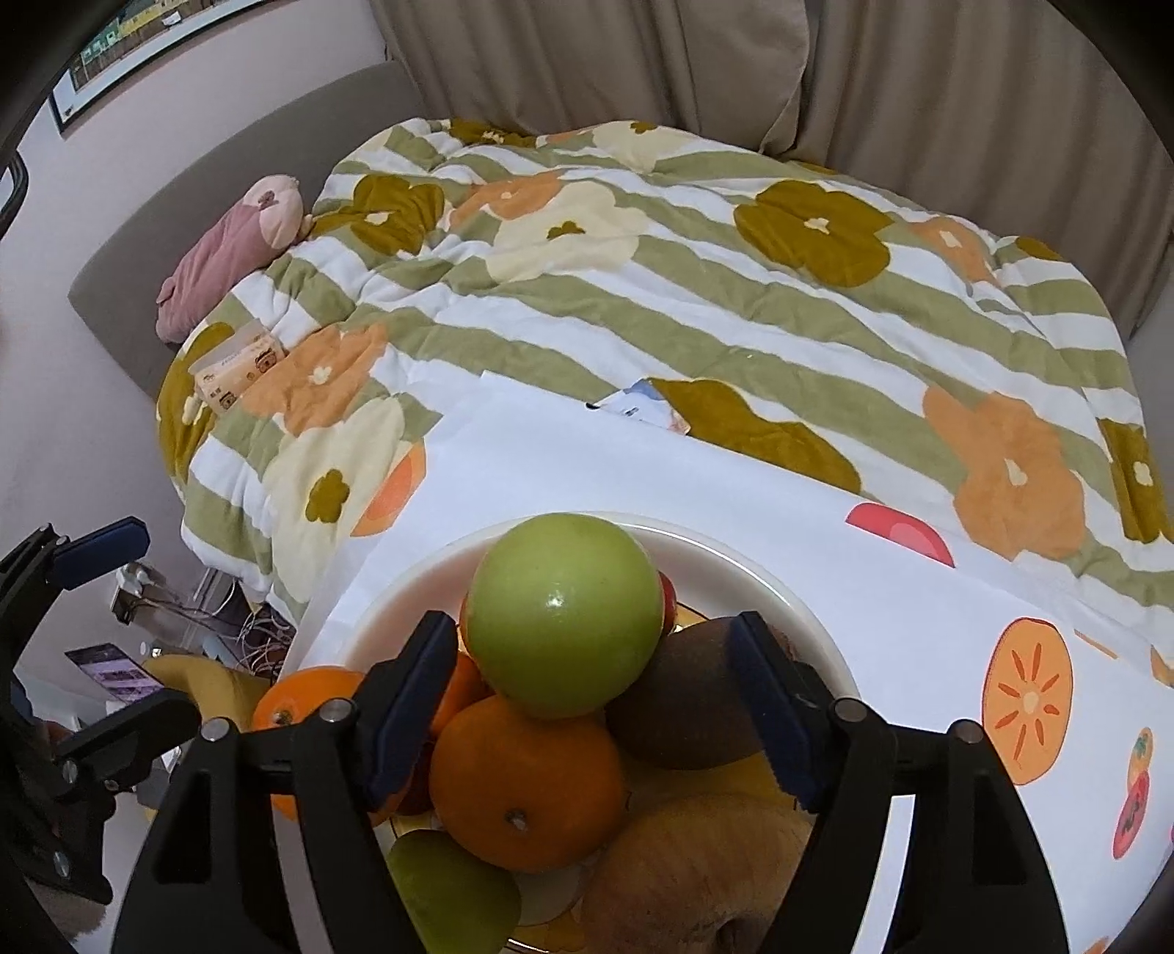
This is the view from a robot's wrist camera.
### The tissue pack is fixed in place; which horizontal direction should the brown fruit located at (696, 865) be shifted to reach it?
Left

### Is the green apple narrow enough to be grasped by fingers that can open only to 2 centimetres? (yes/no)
No

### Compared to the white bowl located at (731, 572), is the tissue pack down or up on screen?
Up

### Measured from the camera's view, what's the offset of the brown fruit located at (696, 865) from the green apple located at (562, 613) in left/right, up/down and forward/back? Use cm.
3.1 centimetres right, 6.0 centimetres down, 2.1 centimetres back

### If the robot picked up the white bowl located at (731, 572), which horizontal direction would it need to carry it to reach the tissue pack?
Left

